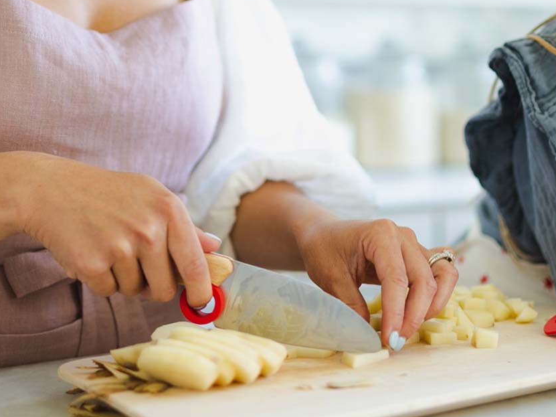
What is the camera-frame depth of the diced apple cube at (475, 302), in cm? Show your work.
Edge pixels: (459, 303), (487, 304)
Physical size parallel to the image plane: about 2.9 cm
Size in pixels = sqrt((487 - 459)^2 + (304 - 303)^2) = 28 px
Focal length: about 930 px
Distance from the camera = focal length * physical size / size in pixels = 930 * 2.9 / 28 = 96.3 cm
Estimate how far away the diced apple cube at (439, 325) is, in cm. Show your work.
Edge pixels: (422, 324), (453, 328)
Physical size parallel to the image plane: about 2.9 cm
Size in pixels = sqrt((453 - 422)^2 + (328 - 324)^2) = 31 px
Distance from the camera = focal length * physical size / size in pixels = 930 * 2.9 / 31 = 87.0 cm
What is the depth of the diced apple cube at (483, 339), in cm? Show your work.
Edge pixels: (472, 338), (499, 338)
Physical size parallel to the image plane: about 2.5 cm
Size in pixels = 499 - 472 = 27 px
Distance from the camera = focal length * physical size / size in pixels = 930 * 2.5 / 27 = 86.1 cm
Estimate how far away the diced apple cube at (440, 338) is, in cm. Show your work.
Edge pixels: (422, 338), (457, 338)
Physical size parallel to the image plane: about 3.2 cm
Size in pixels = 457 - 422 = 35 px
Distance from the camera = focal length * physical size / size in pixels = 930 * 3.2 / 35 = 85.0 cm
